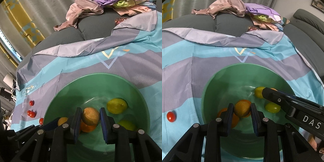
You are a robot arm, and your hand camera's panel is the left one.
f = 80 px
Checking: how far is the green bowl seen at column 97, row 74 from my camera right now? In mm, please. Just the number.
175
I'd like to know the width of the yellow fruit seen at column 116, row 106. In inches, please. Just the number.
1.5
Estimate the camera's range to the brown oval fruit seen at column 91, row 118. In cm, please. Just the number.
11.3
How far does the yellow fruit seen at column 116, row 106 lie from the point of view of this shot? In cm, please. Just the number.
16.4
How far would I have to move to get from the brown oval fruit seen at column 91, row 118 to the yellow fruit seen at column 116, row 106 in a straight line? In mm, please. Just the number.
73
